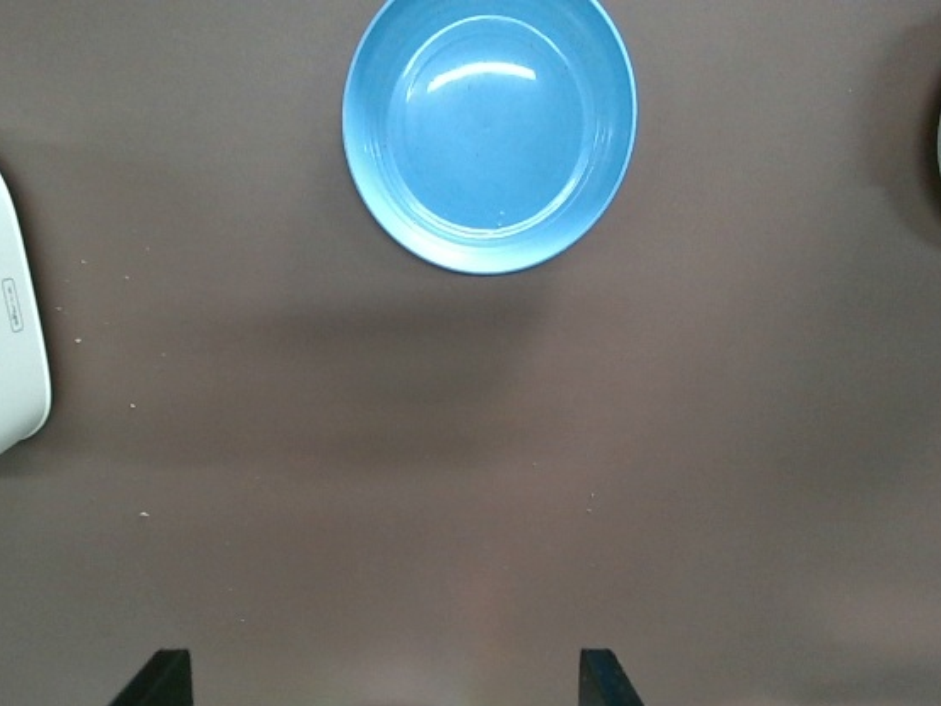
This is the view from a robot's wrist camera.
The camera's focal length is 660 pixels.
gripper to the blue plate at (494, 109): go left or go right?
The answer is right.
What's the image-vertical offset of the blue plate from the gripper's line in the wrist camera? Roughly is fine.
Offset is 10 inches up.
